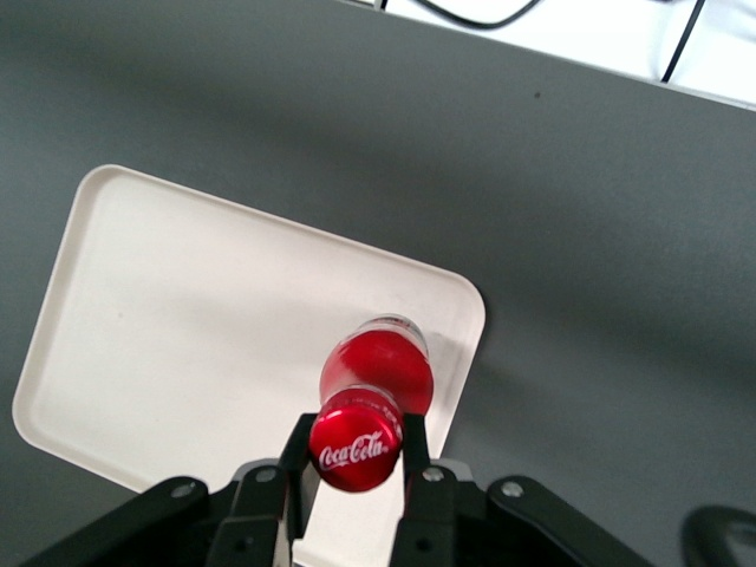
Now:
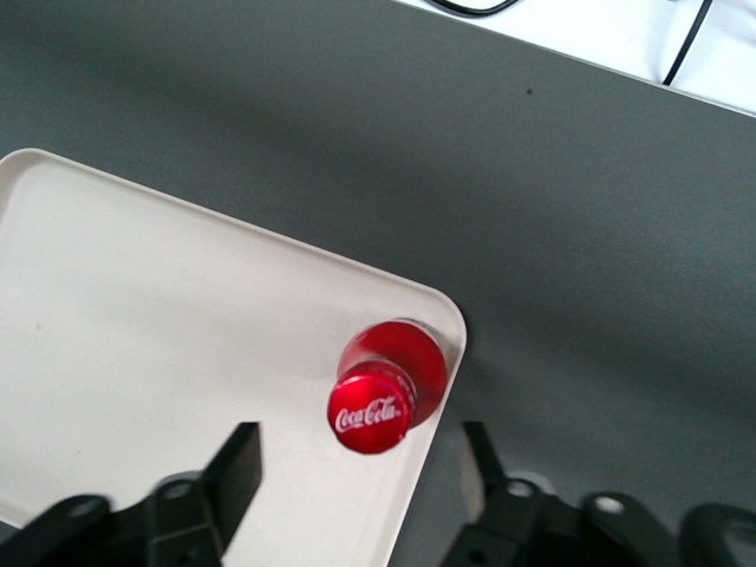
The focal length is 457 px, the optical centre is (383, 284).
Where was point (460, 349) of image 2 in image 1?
[479, 325]
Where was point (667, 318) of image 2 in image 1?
[668, 294]
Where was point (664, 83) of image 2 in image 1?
[662, 80]
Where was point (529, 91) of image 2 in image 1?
[538, 94]
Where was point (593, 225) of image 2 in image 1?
[598, 212]
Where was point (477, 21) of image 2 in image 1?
[488, 33]
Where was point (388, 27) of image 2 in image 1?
[409, 43]
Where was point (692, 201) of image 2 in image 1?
[690, 187]
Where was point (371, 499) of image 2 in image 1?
hidden
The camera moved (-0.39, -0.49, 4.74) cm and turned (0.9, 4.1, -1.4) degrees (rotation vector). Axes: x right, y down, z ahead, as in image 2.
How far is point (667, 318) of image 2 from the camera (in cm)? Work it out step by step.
In image 1: (668, 294)
Lens distortion: small
Corrected for the turn = (668, 294) rotated by (-0.9, -4.1, 1.4) degrees = (624, 307)
Disparity in x = 624 - 667 = -43 px
Pixels from centre = 624 - 383 = 241 px
Depth = (focal length * move right - pixels from centre * move ahead) / disparity = (457 * (-0.39) - 241 * 4.74) / (-43) = (-178.23 - 1142.34) / (-43) = -1320.57 / (-43) = 30.7 cm
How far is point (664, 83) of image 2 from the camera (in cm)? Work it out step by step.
In image 1: (662, 80)
Lens distortion: small
Corrected for the turn = (662, 80) rotated by (-0.9, -4.1, 1.4) degrees = (622, 103)
Disparity in x = 622 - 664 = -42 px
Pixels from centre = 622 - 383 = 239 px
Depth = (focal length * move right - pixels from centre * move ahead) / disparity = (457 * (-0.39) - 239 * 4.74) / (-42) = (-178.23 - 1132.86) / (-42) = -1311.09 / (-42) = 31.2 cm
